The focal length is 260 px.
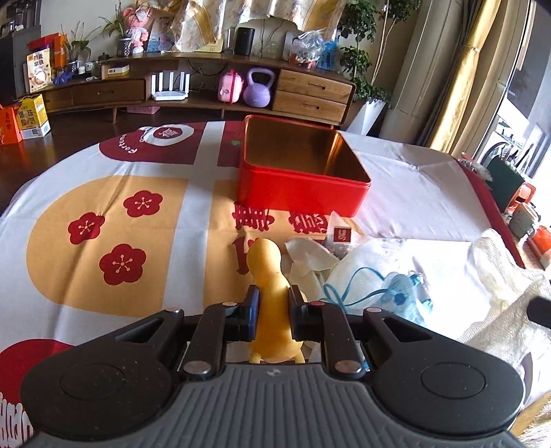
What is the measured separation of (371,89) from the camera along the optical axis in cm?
149.2

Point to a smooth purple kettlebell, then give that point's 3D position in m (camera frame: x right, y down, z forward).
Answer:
(258, 88), at (-0.087, -0.883, 1.446)

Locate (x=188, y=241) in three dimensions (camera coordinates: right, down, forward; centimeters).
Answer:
(-9.3, 1.4, 27.7)

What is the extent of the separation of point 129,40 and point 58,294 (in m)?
1.735

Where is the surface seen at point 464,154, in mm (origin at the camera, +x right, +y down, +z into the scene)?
(601, -233, 617)

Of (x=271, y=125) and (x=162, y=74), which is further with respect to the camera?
(x=162, y=74)

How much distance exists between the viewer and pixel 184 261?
25.8cm

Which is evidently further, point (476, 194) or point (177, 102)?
point (177, 102)

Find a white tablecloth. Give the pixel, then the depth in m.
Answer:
(413, 193), 0.471 m

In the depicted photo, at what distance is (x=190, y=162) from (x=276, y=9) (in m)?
1.549

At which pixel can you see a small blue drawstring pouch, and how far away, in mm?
(399,289), 182 mm

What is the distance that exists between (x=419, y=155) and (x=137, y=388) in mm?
749

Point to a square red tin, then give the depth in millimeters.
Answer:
(302, 193), 329 millimeters

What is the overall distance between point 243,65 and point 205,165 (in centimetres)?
139.9

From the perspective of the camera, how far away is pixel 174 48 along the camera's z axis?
4.326ft

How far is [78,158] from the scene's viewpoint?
0.351m

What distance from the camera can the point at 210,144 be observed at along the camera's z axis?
44.2cm

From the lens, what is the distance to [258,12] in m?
1.220

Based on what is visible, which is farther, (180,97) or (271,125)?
(180,97)

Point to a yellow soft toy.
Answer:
(269,293)

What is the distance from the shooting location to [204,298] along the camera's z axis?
0.233m

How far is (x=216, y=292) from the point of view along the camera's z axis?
0.787 feet
